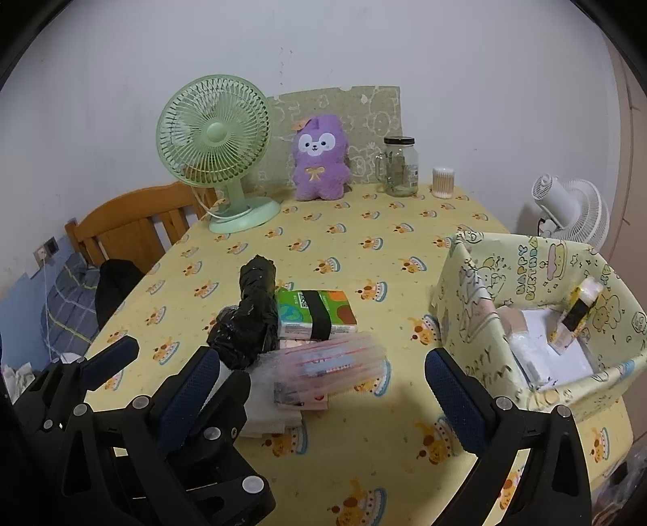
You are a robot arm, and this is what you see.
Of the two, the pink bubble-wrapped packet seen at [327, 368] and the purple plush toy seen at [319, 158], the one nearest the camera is the pink bubble-wrapped packet.
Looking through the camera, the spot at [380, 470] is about 13.5 centimeters away.
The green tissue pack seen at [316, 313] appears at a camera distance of 22.3 centimeters.
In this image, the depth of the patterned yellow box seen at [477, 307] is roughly 12.7 centimeters.
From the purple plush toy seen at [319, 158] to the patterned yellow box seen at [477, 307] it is 50.2 centimeters.
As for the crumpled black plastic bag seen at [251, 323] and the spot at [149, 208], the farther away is the spot at [149, 208].
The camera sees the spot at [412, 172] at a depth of 50.9 centimeters.
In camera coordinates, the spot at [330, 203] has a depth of 54.5 centimeters.
